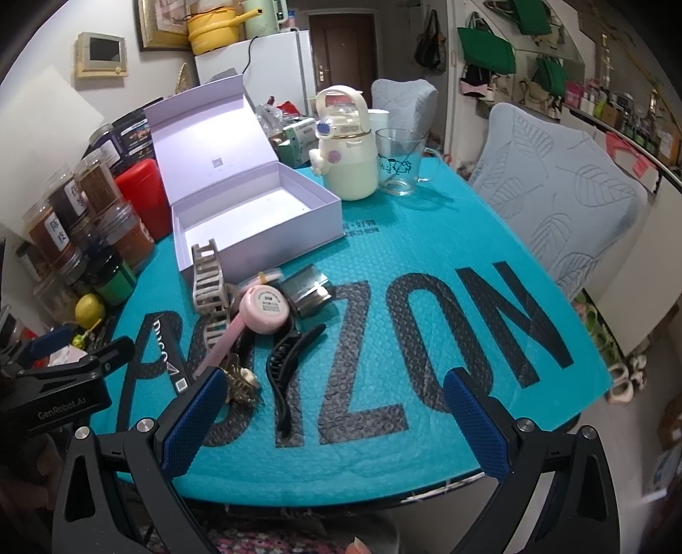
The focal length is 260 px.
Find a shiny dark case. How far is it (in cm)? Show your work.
Pixel: (309, 290)
Edge pixels: (289, 303), (327, 278)
Size in pixels = sqrt((327 - 289)^2 + (303 - 278)^2) = 45 px
True size: about 4.5 cm
Distance = focal length * true size / size in pixels = 260 * 4.5 / 45 = 26.0 cm
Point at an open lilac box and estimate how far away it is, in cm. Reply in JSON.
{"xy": [256, 213], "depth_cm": 42.8}
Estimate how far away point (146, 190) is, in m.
0.354
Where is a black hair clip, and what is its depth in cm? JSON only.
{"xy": [286, 362], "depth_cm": 22.1}
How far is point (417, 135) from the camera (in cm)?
39.5
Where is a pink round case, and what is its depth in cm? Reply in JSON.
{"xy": [264, 309], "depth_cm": 24.5}
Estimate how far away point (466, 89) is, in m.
1.297
